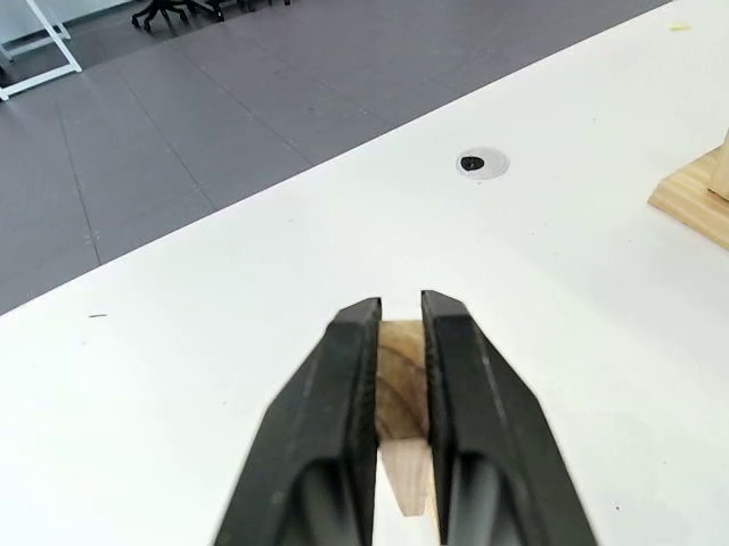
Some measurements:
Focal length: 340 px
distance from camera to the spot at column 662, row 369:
25.0cm.
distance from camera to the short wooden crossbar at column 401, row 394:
7.9cm.
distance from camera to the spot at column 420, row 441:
7.5cm.
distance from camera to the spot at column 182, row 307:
33.3cm.
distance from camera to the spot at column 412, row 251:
34.7cm.
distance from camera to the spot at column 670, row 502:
20.1cm.
